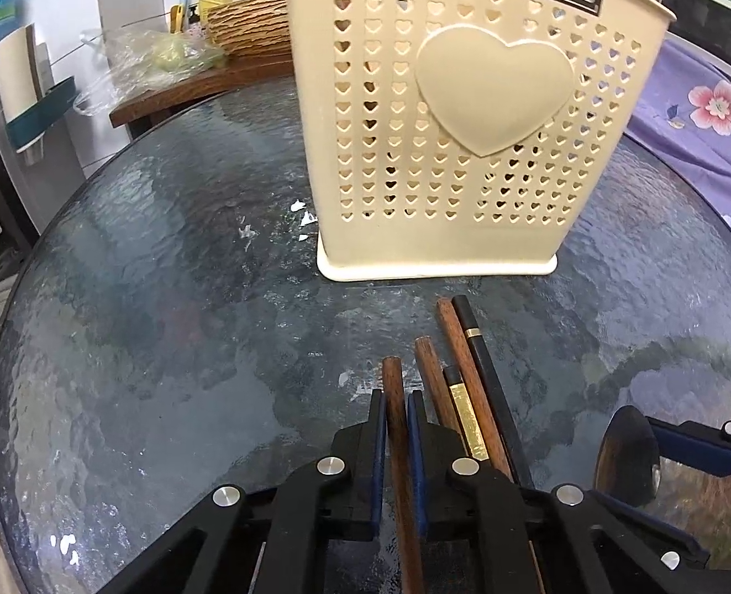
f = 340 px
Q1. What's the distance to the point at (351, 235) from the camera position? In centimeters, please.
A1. 14.9 centimeters

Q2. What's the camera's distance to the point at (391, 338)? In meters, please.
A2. 0.149 meters

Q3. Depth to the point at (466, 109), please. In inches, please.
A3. 3.9 inches

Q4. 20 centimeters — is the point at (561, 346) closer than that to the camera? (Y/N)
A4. Y

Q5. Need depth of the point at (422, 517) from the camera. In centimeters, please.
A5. 6.6 centimeters

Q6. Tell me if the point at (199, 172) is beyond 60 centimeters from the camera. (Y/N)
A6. N

